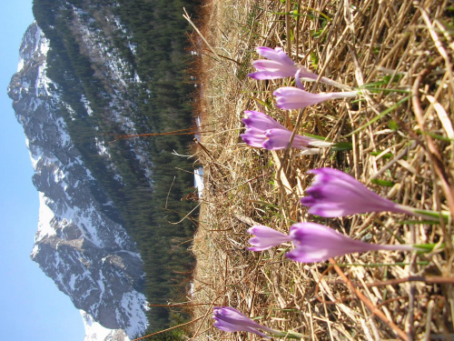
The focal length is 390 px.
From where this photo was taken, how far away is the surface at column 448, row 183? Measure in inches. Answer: 10.0 inches
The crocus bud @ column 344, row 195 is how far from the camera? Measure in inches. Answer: 10.1 inches
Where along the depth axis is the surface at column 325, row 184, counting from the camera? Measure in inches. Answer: 9.9 inches
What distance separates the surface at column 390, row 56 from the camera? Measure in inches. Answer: 12.7 inches
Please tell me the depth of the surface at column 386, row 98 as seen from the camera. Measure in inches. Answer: 12.6 inches
